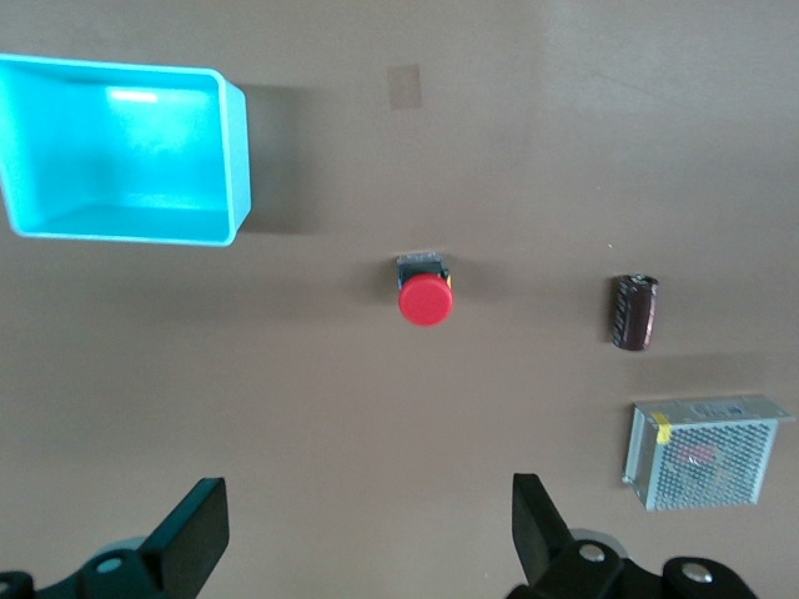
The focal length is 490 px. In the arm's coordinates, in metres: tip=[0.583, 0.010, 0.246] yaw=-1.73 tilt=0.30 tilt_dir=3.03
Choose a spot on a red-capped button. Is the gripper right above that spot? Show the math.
Red-capped button: at (426, 297)
Where the gripper would land: (385, 263)
Offset right in the image ≈ 0.030 m
Offset up in the image ≈ -0.003 m
Image right, in the arm's axes = (cos(yaw), sin(yaw)) = (cos(-1.73), sin(-1.73)) = (-0.159, -0.987)
Image up, in the arm's axes = (-sin(yaw), cos(yaw)) = (0.987, -0.159)
Move = offset right · image right + offset up · image up = 0.030 · (-0.159, -0.987) + (-0.003) · (0.987, -0.159) = (-0.008, -0.029) m
Goal = tip + move = (0.583, 0.010) + (-0.008, -0.029) = (0.575, -0.019) m
Distance to move = √((-0.008)² + (-0.029)²) = 0.030 m
Lined up (within 0.02 m)? 0.030 ≥ 0.02, so no
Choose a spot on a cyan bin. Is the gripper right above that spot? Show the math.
Cyan bin: at (125, 157)
Where the gripper would land: (385, 263)
Offset right in the image ≈ -0.196 m
Offset up in the image ≈ 0.090 m
Image right, in the arm's axes = (cos(yaw), sin(yaw)) = (cos(-1.73), sin(-1.73)) = (-0.159, -0.987)
Image up, in the arm's axes = (-sin(yaw), cos(yaw)) = (0.987, -0.159)
Move = offset right · image right + offset up · image up = -0.196 · (-0.159, -0.987) + 0.090 · (0.987, -0.159) = (0.120, 0.179) m
Goal = tip + move = (0.583, 0.010) + (0.120, 0.179) = (0.703, 0.189) m
Distance to move = √(0.120² + 0.179²) = 0.216 m
Lined up (within 0.02 m)? 0.216 ≥ 0.02, so no
